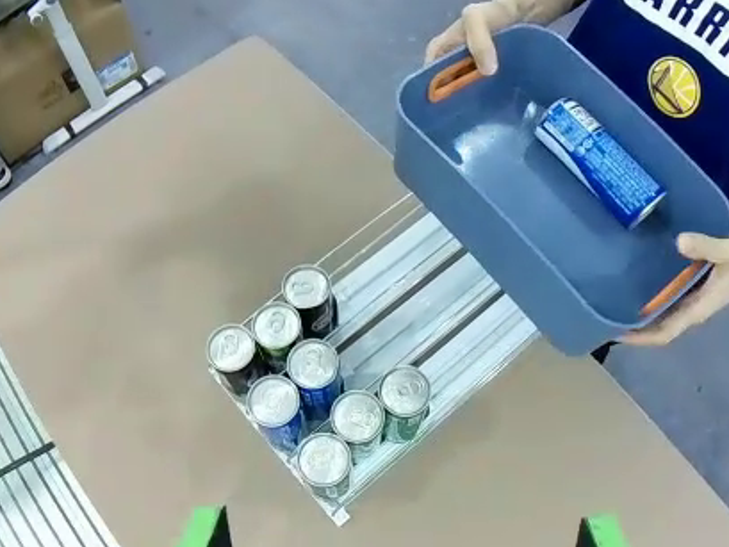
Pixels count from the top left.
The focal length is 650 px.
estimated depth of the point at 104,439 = 72.9 centimeters
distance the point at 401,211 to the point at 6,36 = 166.3 centimeters
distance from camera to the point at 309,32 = 221.1 centimeters
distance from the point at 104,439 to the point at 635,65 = 74.4 centimeters
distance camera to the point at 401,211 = 86.2 centimeters
